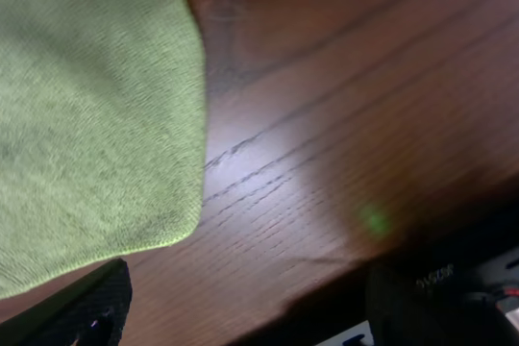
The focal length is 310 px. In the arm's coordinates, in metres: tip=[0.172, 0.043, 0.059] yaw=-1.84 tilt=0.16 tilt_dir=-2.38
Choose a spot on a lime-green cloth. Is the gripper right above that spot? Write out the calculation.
Lime-green cloth: at (72, 73)
Where the gripper would land: (226, 170)
Gap right in the picture ≈ -0.062 m
Gap up in the picture ≈ 0.049 m
Picture right, in the arm's axes = (cos(yaw), sin(yaw)) = (cos(-1.84), sin(-1.84)) = (-0.266, -0.964)
Picture up, in the arm's axes = (-sin(yaw), cos(yaw)) = (0.964, -0.266)
Move = gap right · picture right + gap up · picture up = -0.062 · (-0.266, -0.964) + 0.049 · (0.964, -0.266) = (0.064, 0.047) m
Goal = tip + move = (0.172, 0.043) + (0.064, 0.047) = (0.236, 0.090) m
Distance to move = √(0.064² + 0.047²) = 0.079 m
Lined up (within 0.02 m)? 0.079 ≥ 0.02, so no
